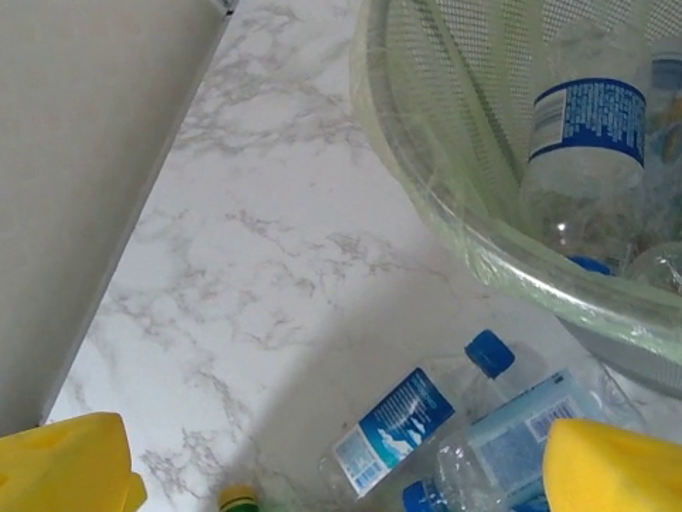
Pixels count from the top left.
Query: Turning the picture 90 degrees anticlockwise into portrait, which half would hold the pale green liner seen at x=447, y=71, the bottom or top?
Result: top
Query: Does the blue-labelled bottle seen at x=586, y=142 fall inside the left half of the frame?
Result: no
Query: Is pulling the blue-labelled bottle seen at x=586, y=142 to the right in the photo a way to move it away from the pale green liner seen at x=447, y=71?
Result: yes
